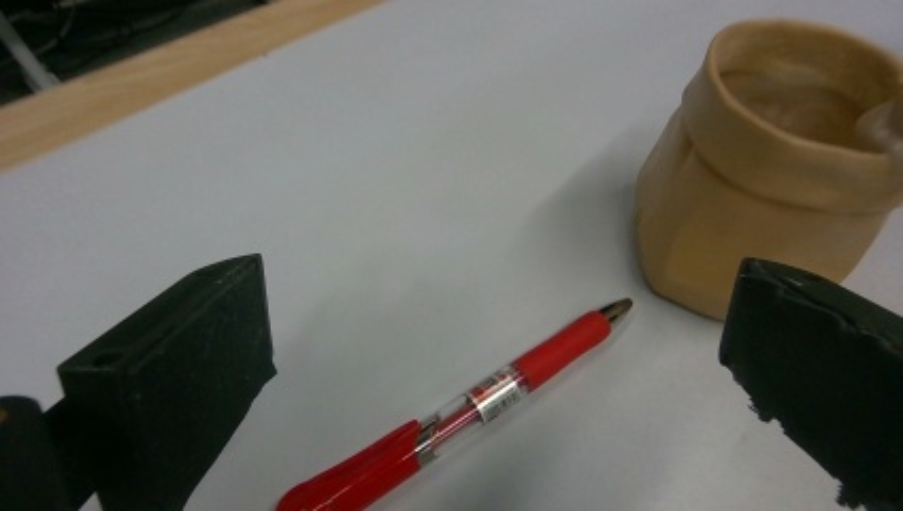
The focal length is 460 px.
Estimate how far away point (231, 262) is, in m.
0.082
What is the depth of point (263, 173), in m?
0.222
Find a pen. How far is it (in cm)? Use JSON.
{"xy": [350, 486], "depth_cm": 13.2}
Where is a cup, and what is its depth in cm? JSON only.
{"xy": [765, 186], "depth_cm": 13.1}
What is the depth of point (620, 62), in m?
0.289
